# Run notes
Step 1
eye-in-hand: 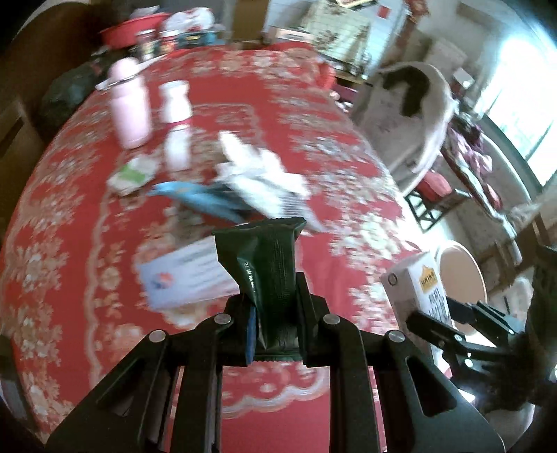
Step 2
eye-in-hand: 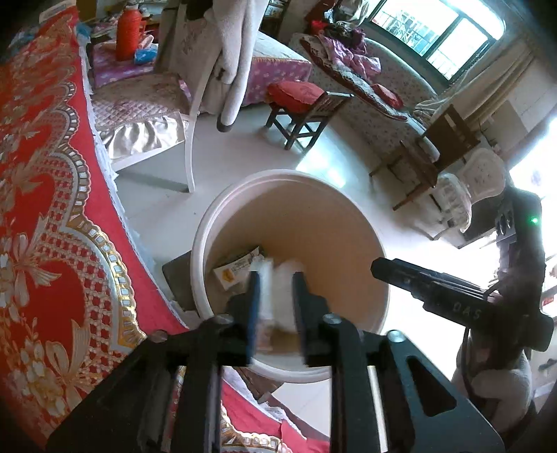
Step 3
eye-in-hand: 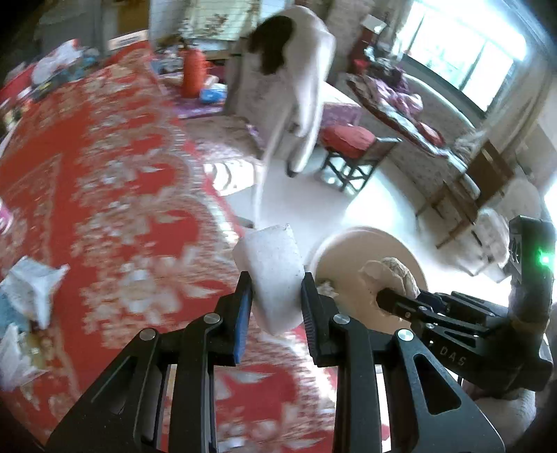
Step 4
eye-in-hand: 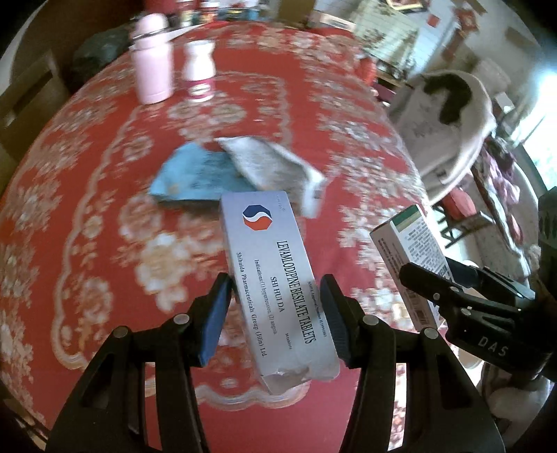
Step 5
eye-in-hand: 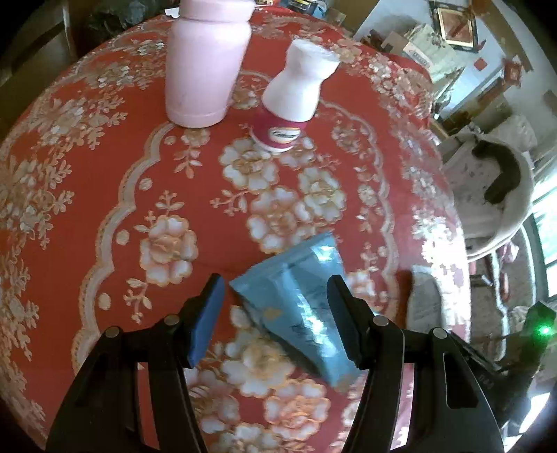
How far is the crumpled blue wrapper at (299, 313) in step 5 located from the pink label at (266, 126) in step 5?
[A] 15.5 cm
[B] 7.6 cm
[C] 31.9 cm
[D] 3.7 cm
A
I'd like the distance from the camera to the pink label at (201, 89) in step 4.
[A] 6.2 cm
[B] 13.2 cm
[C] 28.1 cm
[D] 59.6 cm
C
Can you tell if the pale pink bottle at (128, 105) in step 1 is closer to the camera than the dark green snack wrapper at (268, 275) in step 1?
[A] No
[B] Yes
A
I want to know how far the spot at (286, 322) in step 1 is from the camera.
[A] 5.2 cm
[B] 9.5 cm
B
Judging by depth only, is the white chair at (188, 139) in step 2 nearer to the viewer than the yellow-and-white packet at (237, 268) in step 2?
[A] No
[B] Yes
A
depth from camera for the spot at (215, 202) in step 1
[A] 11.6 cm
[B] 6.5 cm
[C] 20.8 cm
C
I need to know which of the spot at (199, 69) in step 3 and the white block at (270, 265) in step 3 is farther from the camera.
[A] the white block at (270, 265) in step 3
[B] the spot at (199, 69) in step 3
B
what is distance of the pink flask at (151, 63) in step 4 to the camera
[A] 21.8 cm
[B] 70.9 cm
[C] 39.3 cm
A
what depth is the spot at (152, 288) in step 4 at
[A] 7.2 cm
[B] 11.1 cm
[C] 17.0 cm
C
